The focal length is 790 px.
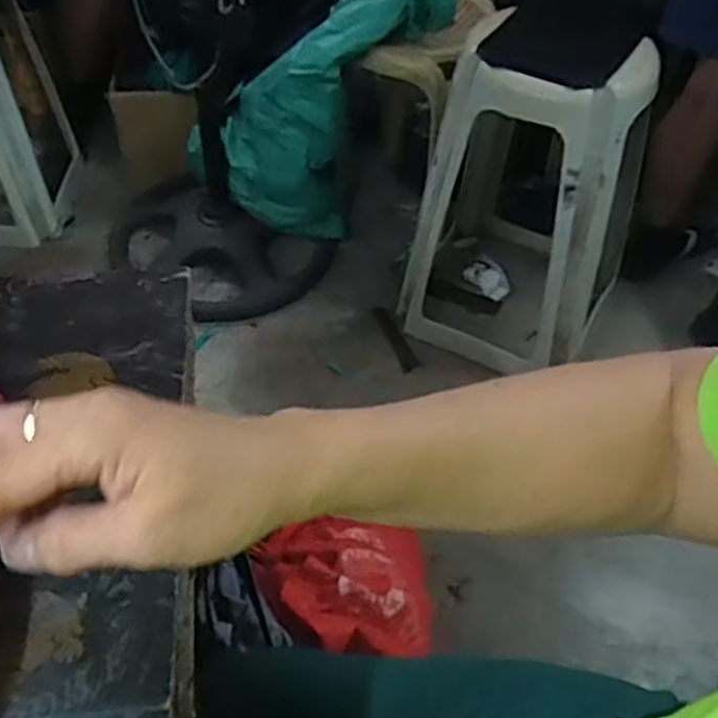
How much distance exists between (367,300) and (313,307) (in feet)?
0.363

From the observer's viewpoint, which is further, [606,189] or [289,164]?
[289,164]

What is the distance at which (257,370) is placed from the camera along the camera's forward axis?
1477mm

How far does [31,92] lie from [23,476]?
1.948 m

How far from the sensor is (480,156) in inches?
57.88

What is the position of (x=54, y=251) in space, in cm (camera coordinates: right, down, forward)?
(-68.1, -24.1, 171.0)

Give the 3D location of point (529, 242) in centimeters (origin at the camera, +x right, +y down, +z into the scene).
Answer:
(36.0, -24.7, 168.7)

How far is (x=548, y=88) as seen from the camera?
109.0 centimetres

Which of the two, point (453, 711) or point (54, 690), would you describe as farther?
point (453, 711)

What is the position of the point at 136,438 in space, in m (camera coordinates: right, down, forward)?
(-0.081, 0.029, 0.282)

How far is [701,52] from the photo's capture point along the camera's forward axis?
1.339 metres

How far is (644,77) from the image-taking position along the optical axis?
1087 millimetres

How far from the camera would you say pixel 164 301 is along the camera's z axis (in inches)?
21.66

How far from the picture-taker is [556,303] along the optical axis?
4.515 feet

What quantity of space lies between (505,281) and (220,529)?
135.7 centimetres

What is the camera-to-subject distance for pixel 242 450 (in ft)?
0.977

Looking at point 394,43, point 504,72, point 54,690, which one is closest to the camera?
point 54,690

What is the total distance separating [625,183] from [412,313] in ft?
1.426

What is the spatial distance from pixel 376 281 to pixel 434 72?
417 mm

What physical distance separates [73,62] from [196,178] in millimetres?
486

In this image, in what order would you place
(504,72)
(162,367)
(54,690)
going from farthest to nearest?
(504,72) > (162,367) > (54,690)

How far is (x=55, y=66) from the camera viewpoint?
1781 mm
